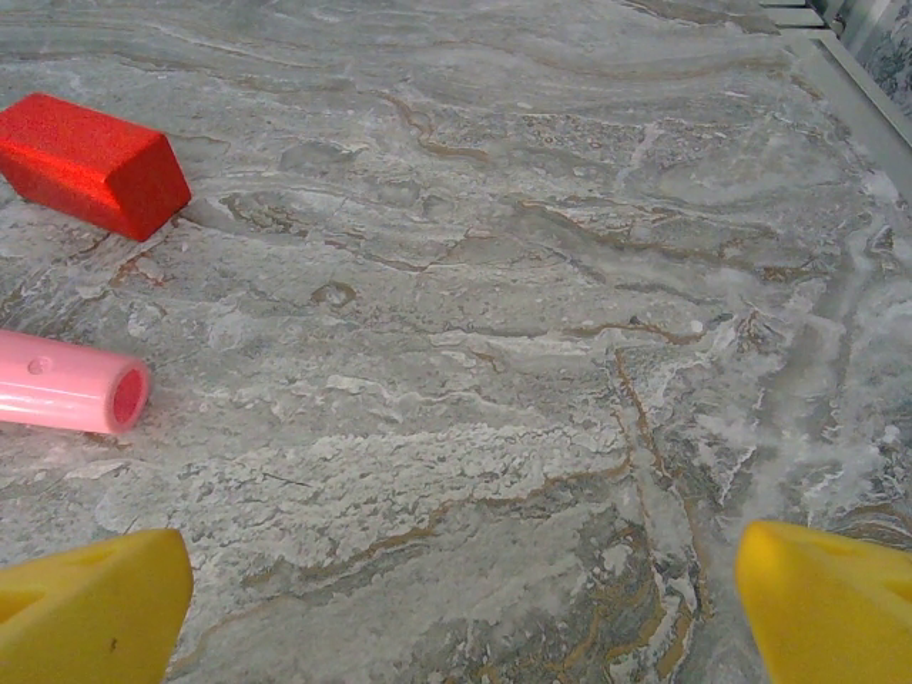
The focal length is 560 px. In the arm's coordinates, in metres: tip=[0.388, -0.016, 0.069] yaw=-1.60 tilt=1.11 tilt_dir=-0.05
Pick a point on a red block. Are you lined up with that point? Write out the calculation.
Red block: pixel (93, 164)
Where the gripper would land if lowered vertically: (457, 621)
Error right in the picture ≈ -0.119 m
Error up in the picture ≈ 0.132 m
Picture right, in the arm's axes = (cos(yaw), sin(yaw)) = (cos(-1.60), sin(-1.60)) = (-0.029, -1.000)
Picture up, in the arm's axes = (-sin(yaw), cos(yaw)) = (1.000, -0.029)
Move = error right × picture right + error up × picture up = -0.119 × (-0.029, -1.000) + 0.132 × (1.000, -0.029) = (0.135, 0.115) m
New position = tip + move = (0.388, -0.016) + (0.135, 0.115) = (0.523, 0.099) m
Length of the move = √(0.135² + 0.115²) = 0.177 m
Lined up (within 0.02 m)? 0.177 ≥ 0.02, so no
